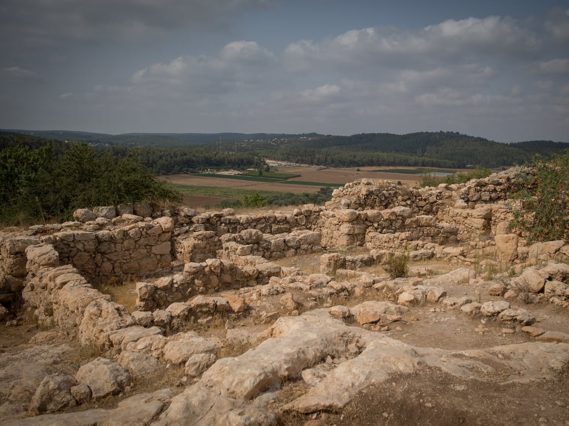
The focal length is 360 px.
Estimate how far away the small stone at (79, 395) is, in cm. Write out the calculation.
Opposite edges: (72, 396), (91, 390)
Real span ~ 20.9 cm
Span in pixels = sqrt((91 - 72)**2 + (396 - 390)**2) = 20 px
Depth = focal length * real span / span in pixels = 360 * 20.9 / 20 = 376.2 cm
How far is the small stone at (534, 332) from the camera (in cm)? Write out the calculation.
Opposite edges: (521, 327), (544, 333)
Real span ~ 33.8 cm
Span in pixels = sqrt((544 - 521)**2 + (333 - 327)**2) = 24 px
Depth = focal length * real span / span in pixels = 360 * 33.8 / 24 = 507.0 cm
